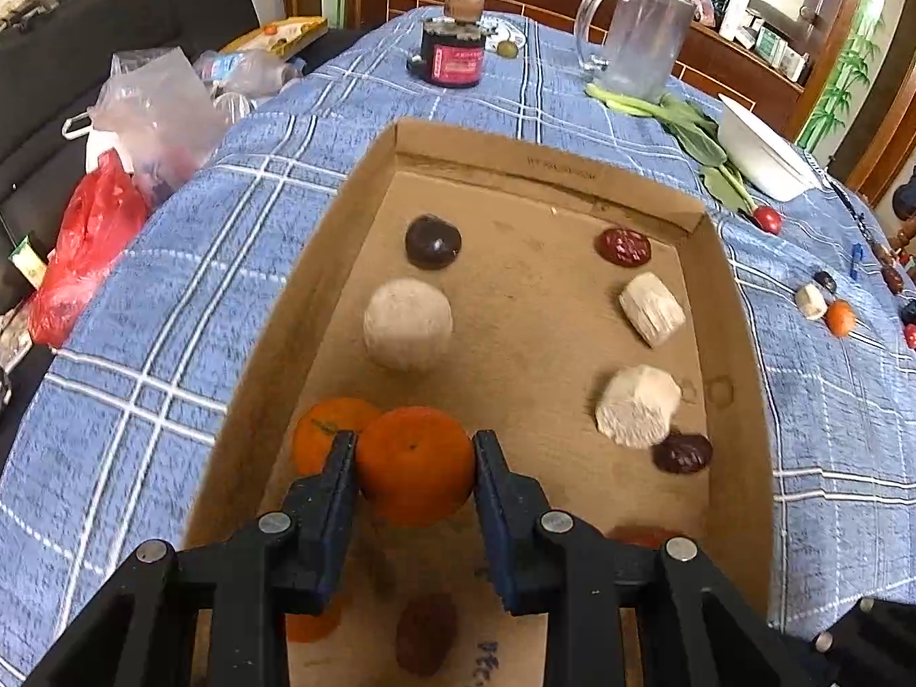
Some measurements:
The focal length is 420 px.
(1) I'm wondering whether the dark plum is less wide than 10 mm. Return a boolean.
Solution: false
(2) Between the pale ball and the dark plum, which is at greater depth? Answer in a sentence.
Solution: The dark plum is the farther one.
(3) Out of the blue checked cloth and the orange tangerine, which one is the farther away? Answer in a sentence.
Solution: The blue checked cloth is the more distant one.
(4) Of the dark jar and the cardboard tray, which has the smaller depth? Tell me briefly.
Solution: Closer: the cardboard tray
